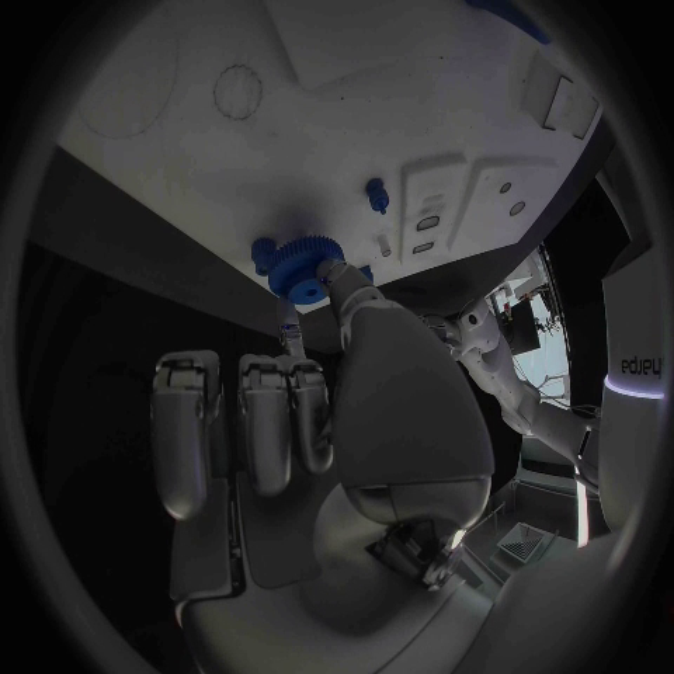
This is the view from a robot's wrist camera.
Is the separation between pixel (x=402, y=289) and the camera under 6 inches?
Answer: no
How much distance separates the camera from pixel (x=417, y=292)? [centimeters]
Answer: 34.3 centimeters or so.
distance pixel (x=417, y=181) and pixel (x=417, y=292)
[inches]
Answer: Close to 10.0 inches.
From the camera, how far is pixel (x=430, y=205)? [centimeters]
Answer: Its depth is about 13.5 centimeters.
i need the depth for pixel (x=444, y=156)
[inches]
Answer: The depth is 3.9 inches.
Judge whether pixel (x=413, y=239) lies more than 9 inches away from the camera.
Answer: no
